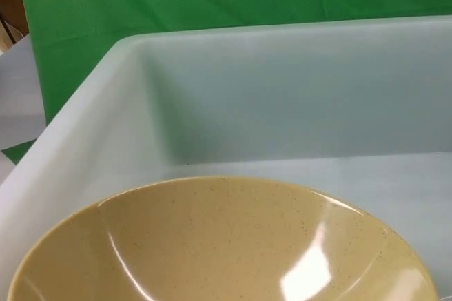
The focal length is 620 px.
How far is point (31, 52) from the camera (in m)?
1.115
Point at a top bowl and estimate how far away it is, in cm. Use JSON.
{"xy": [221, 263], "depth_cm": 42.0}
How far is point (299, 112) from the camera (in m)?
0.661
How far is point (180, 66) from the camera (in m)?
0.645
